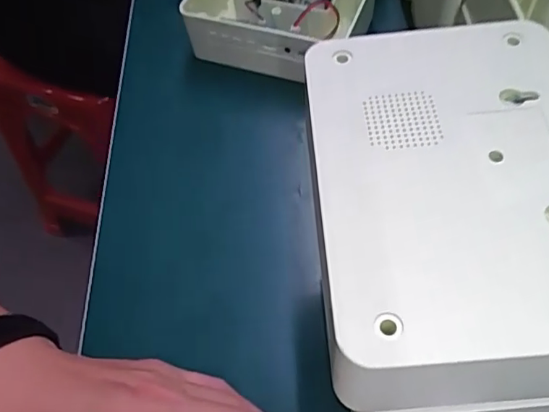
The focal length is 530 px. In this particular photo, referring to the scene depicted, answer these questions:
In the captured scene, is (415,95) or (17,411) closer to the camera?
(415,95)

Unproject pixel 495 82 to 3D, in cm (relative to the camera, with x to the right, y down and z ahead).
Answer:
(8.5, -4.8, 20.2)

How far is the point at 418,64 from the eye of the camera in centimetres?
21.0

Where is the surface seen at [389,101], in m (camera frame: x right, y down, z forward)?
(0.045, -0.041, 0.206)

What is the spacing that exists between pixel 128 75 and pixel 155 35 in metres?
0.045

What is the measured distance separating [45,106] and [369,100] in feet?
2.622

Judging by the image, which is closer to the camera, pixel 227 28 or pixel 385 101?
pixel 385 101

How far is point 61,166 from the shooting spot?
117.5 cm

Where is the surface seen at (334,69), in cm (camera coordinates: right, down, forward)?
(2.5, -5.7, 21.9)

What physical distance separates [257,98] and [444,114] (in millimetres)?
275

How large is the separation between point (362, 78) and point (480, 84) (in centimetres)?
4.5

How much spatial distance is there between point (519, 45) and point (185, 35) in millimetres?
312

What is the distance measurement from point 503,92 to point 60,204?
1074 mm

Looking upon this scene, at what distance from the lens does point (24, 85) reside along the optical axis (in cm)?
86.2

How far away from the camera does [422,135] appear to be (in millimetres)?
193

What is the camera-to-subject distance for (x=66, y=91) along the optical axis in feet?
2.815

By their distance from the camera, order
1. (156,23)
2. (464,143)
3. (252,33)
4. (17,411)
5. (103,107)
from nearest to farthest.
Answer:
1. (464,143)
2. (17,411)
3. (252,33)
4. (156,23)
5. (103,107)

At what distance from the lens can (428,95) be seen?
8.02 inches

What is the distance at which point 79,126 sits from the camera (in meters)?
0.896

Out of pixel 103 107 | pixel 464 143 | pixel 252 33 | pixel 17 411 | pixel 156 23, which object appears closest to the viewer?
pixel 464 143

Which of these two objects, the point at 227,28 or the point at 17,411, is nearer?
the point at 17,411

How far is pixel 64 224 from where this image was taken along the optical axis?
120.5 cm

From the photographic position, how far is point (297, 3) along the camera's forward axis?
44.0 cm
